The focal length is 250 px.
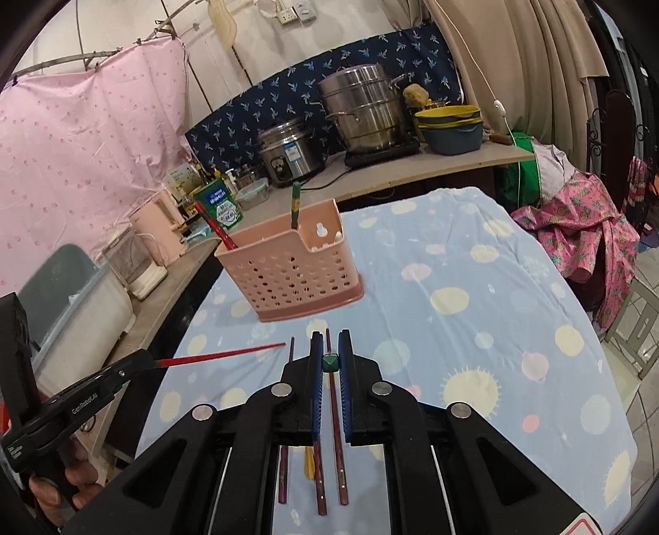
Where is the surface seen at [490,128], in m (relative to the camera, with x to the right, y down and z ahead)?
(0.717, -0.670, 0.840)

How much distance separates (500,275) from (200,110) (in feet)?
5.289

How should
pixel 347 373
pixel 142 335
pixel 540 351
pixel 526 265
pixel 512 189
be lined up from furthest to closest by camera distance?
pixel 512 189 > pixel 142 335 > pixel 526 265 > pixel 540 351 > pixel 347 373

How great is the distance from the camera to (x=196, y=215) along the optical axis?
0.987 m

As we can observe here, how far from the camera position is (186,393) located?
0.348 meters

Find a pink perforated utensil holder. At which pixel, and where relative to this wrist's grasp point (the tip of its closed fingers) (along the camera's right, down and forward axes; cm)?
[288, 272], offset (-6.0, -4.3, 22.4)

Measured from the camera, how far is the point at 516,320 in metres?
0.252

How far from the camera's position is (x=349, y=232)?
55.9cm

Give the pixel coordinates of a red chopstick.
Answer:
[223,355]

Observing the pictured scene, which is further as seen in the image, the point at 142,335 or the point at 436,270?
the point at 142,335

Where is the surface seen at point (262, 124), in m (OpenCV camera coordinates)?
(-0.350, -0.772, 1.101)

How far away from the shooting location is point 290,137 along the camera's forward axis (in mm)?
899

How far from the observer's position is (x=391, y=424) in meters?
0.061

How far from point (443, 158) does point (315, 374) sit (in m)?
0.822

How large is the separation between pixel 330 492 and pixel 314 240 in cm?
34.1

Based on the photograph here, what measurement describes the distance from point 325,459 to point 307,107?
1.297 meters

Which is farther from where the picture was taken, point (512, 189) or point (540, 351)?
point (512, 189)

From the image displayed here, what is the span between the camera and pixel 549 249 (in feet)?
1.909

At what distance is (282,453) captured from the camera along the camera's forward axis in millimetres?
233
